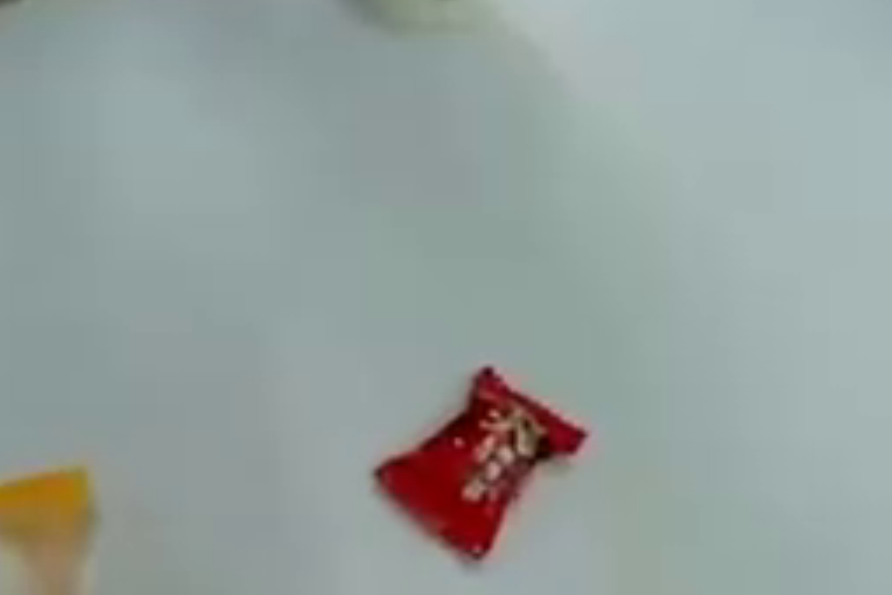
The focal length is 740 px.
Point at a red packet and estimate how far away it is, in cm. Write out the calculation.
Pixel: (459, 484)
Opposite edges: (420, 524), (528, 400)
Size in pixels = √((528 - 420)² + (524 - 400)²) = 164 px
True size ≈ 3.9 cm
Distance = focal length × true size / size in pixels = 740 × 3.9 / 164 = 17.6 cm
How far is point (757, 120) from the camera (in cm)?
26.7
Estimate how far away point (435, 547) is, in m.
0.166
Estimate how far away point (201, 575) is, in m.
0.161
